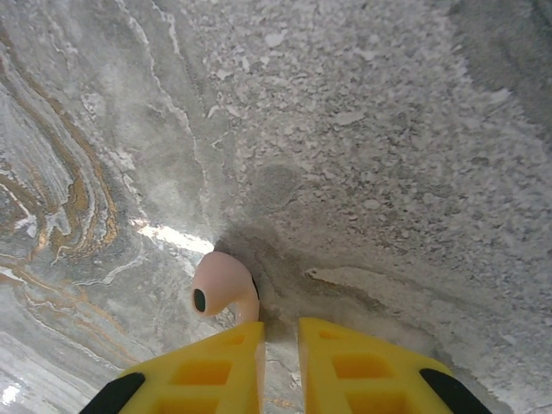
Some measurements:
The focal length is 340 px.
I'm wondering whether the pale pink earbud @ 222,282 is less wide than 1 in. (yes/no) Yes.
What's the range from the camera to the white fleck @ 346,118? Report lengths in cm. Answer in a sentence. The z-distance from the camera to the white fleck @ 346,118 is 7.4 cm.
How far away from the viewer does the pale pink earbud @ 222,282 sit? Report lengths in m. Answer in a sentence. From the lens, the pale pink earbud @ 222,282 is about 0.083 m away.
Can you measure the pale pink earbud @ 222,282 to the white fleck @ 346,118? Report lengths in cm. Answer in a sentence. The white fleck @ 346,118 lies at a distance from the pale pink earbud @ 222,282 of about 4.8 cm.
